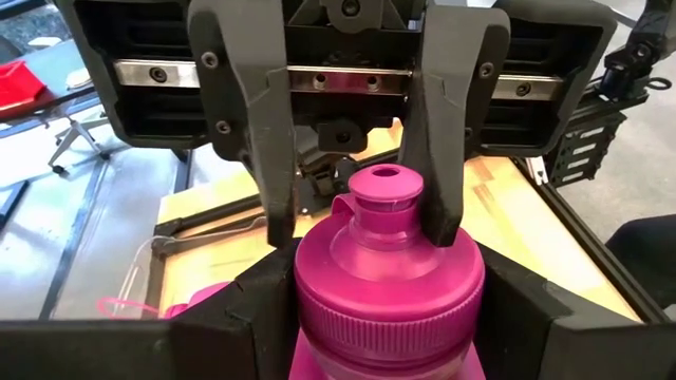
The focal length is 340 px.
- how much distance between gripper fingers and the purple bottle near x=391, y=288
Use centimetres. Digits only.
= 2.2
